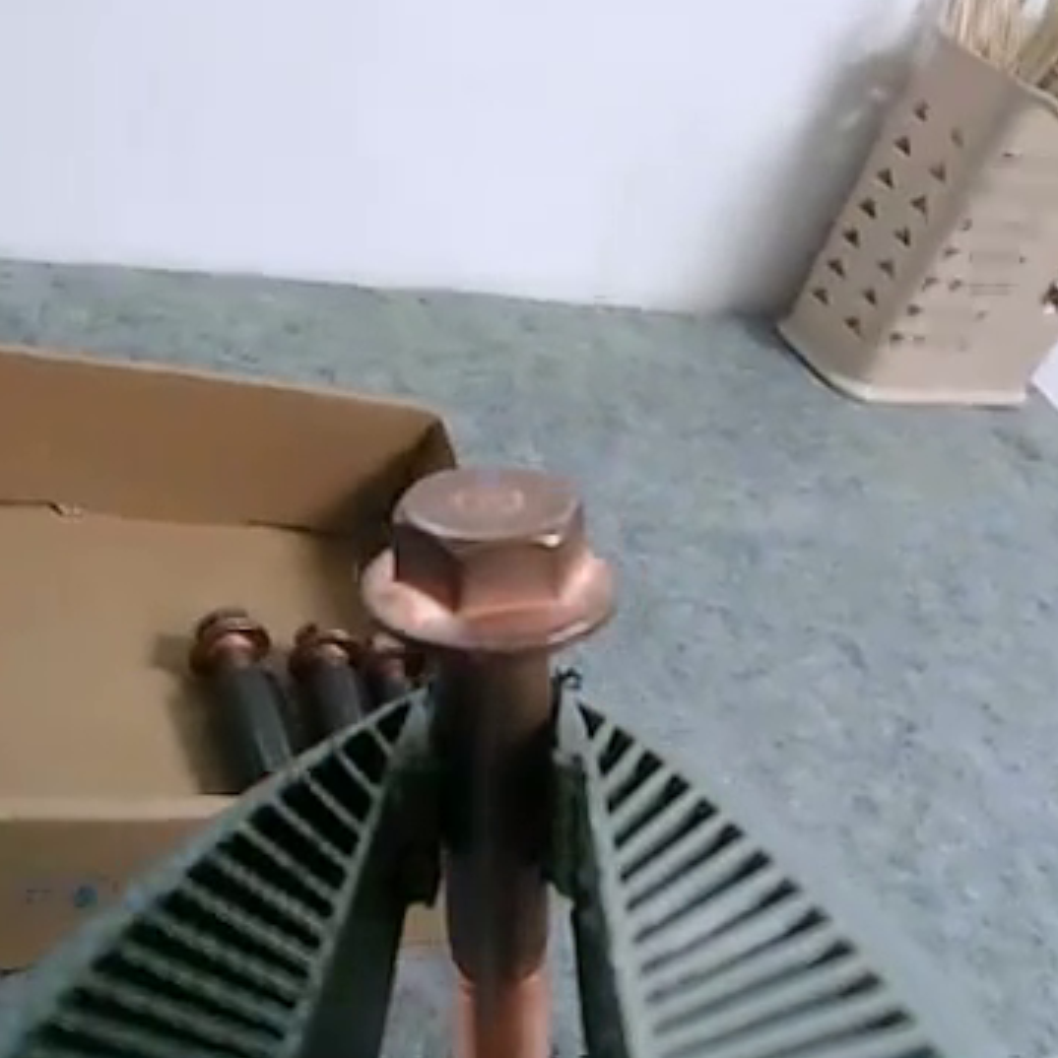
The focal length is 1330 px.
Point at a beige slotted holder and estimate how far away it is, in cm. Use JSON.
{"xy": [994, 202], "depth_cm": 62.5}
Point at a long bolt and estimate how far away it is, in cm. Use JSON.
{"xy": [489, 580], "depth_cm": 10.4}
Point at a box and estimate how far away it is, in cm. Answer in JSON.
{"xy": [57, 506], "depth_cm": 37.2}
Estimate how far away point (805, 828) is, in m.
0.391
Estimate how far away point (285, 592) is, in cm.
38.5
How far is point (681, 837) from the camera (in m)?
0.102
